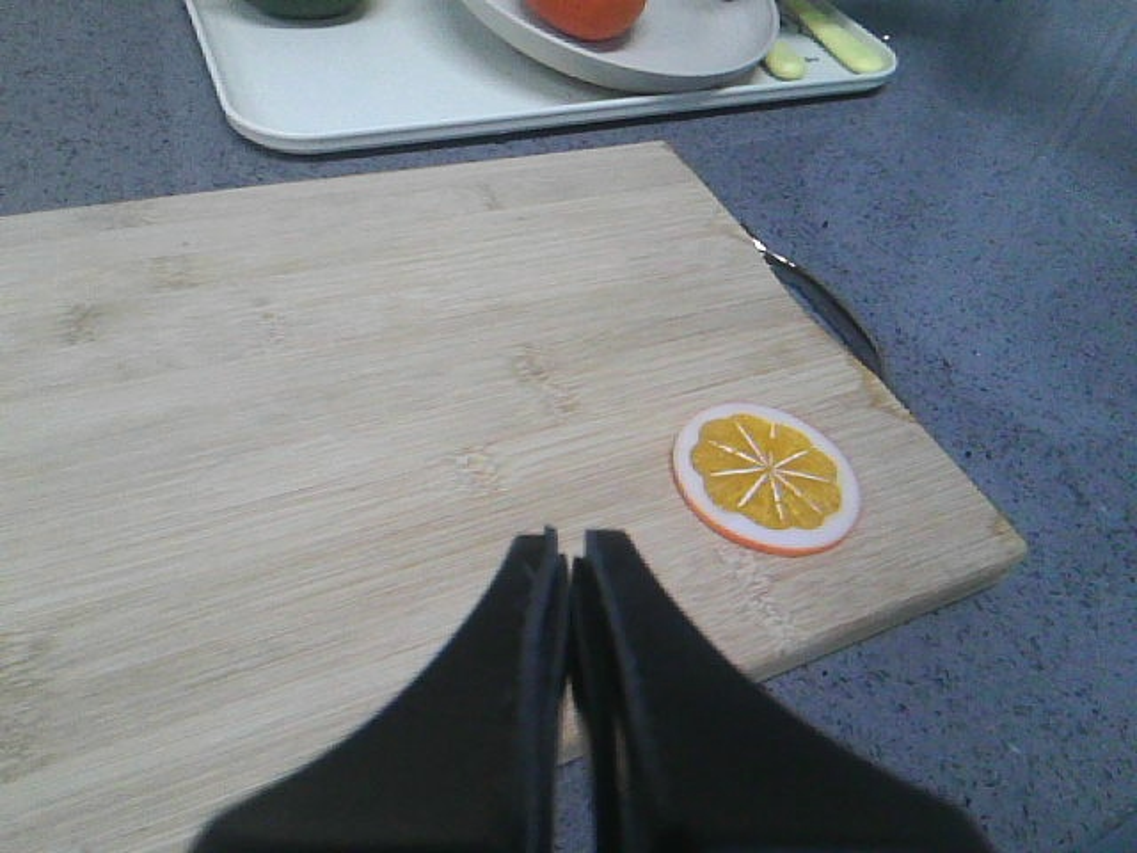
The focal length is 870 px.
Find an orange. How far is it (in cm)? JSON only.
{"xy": [759, 475], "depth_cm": 26.9}
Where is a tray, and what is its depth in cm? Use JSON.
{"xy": [400, 71], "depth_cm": 44.4}
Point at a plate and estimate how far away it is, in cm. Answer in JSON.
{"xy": [688, 45], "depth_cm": 51.5}
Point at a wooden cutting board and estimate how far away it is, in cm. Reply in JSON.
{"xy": [294, 404], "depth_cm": 26.9}
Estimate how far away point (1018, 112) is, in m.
0.518
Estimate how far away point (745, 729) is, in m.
0.071
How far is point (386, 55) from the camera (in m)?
0.454
